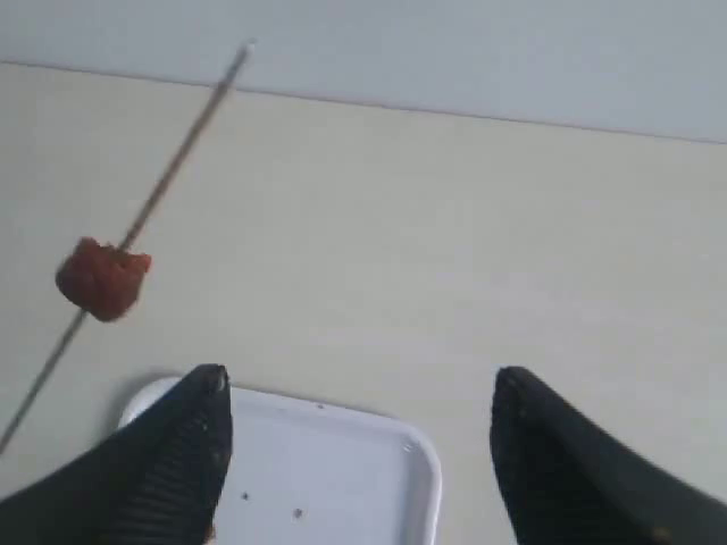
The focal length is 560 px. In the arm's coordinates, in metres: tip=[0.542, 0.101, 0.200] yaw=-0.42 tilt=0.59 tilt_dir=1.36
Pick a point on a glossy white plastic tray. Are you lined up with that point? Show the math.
Glossy white plastic tray: pixel (322, 474)
Spot straight below the gripper: (402, 386)
Offset right in the picture ≈ -0.047 m
Offset up in the picture ≈ -0.051 m
Picture right, in the arm's axes = (cos(yaw), sin(yaw)) = (cos(-0.42), sin(-0.42)) = (0.913, -0.408)
Picture up, in the arm's axes = (-sin(yaw), cos(yaw)) = (0.408, 0.913)
Move = offset right · picture right + offset up · picture up = -0.047 · (0.913, -0.408) + (-0.051) · (0.408, 0.913) = (-0.064, -0.027) m
Goal = tip + move = (0.542, 0.101) + (-0.064, -0.027) = (0.478, 0.074) m
Distance to move = √((-0.064)² + (-0.027)²) = 0.069 m
Lined up (within 0.02 m)? 0.069 ≥ 0.02, so no
